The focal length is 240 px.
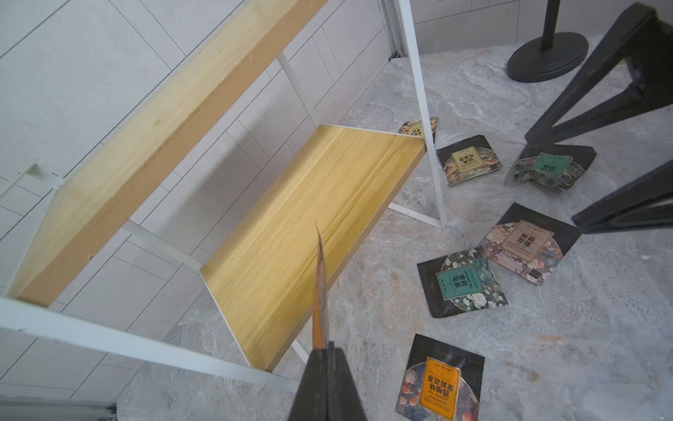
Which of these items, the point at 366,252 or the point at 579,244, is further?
the point at 366,252

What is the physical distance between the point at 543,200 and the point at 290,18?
379 millimetres

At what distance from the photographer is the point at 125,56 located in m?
0.411

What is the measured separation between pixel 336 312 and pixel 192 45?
0.527 meters

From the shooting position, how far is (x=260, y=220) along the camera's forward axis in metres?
0.332

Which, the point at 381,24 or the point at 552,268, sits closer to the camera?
the point at 552,268

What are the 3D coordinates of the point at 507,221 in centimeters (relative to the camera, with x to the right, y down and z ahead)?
(23.7, 1.5, 34.3)

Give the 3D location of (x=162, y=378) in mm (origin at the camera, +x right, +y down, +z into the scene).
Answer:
(-363, 325, 479)

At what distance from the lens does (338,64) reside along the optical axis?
65.3cm

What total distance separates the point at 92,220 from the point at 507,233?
1.352ft

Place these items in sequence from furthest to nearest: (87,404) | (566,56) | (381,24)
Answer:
(381,24), (87,404), (566,56)

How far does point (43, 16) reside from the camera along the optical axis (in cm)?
34.6

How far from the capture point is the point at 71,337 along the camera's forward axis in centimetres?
10.9

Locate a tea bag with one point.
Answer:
(319, 288)

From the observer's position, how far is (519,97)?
455 mm

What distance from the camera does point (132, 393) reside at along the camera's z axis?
0.496 m

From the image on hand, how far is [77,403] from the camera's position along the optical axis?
46.7cm

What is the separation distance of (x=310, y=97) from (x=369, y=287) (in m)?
0.478
